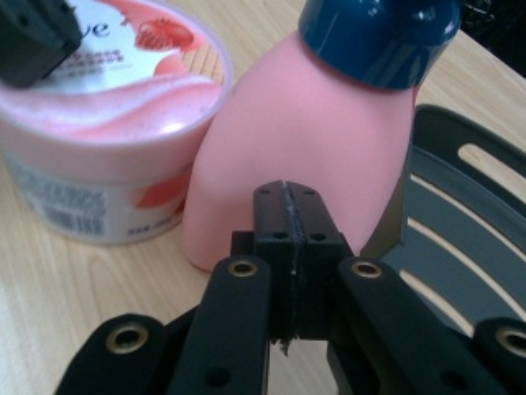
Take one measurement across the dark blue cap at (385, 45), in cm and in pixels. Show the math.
True size ≈ 3.2 cm
Endpoints: (306, 45), (446, 45)
Size in pixels = 446 − 306 = 140 px
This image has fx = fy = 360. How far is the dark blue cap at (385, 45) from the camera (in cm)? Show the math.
Distance = focal length × true size ÷ size in pixels = 360 × 3.2 ÷ 140 = 8.2 cm
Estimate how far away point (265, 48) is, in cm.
29.8
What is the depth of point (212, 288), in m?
0.07
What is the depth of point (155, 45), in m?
0.15
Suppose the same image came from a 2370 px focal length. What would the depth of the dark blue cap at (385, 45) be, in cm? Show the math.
Distance = focal length × true size ÷ size in pixels = 2370 × 3.2 ÷ 140 = 54.2 cm
